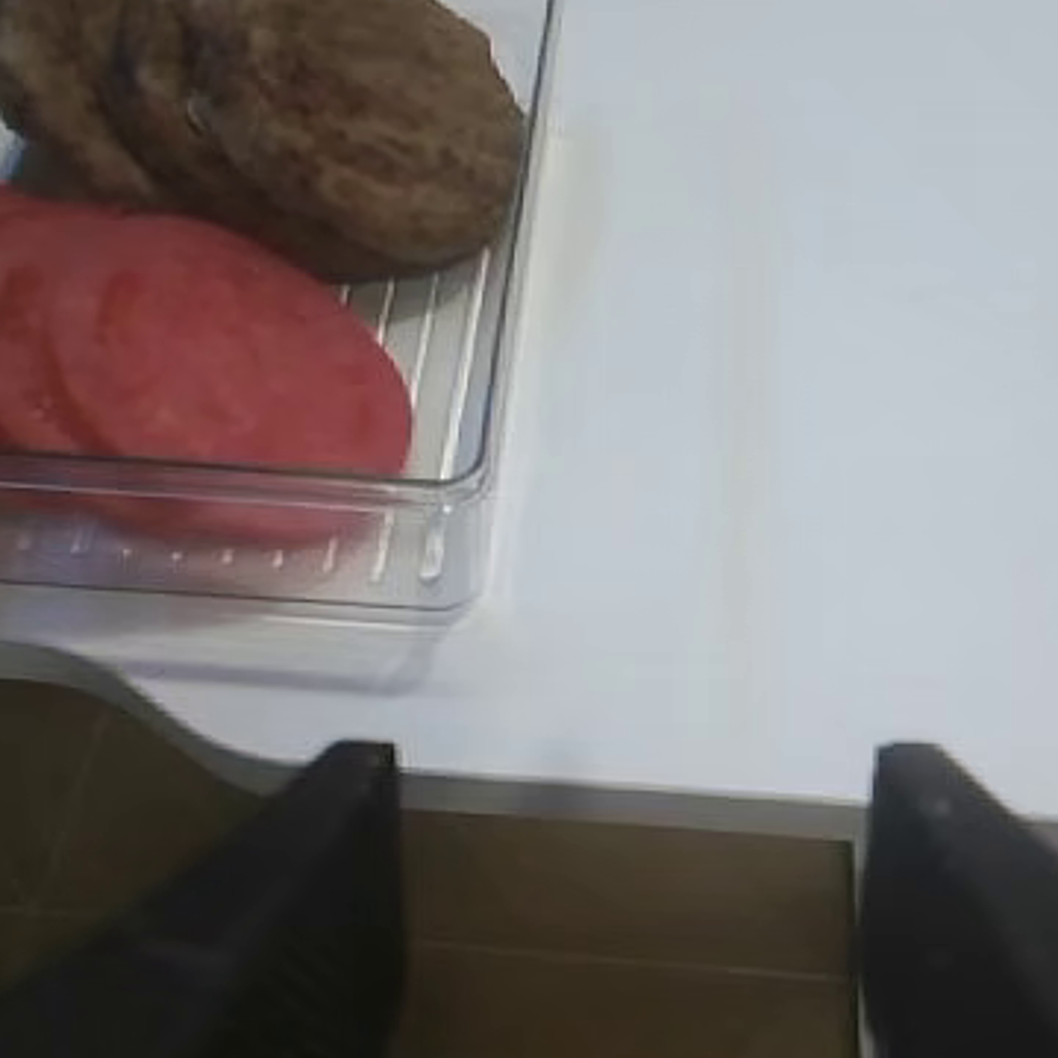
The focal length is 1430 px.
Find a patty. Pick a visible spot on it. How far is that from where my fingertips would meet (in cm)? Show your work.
Where the fingertips would meet: pixel (637, 846), depth ~ 12.2 cm
Patty: pixel (345, 89), depth ~ 35.6 cm
Forward = object depth - fingertip depth = 35.6 - 12.2 = 23.4 cm
Right of the fingertips ~ -7.3 cm
Down from the fingertips ~ -13.9 cm
Straight-line distance = sqrt(forward**2 + right**2 + down**2) = sqrt(23.4**2 + (-7.3)**2 + (-13.9)**2) = 28.2 cm
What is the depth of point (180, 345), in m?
0.311
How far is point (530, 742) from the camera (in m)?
0.299
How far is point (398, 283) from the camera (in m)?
0.371
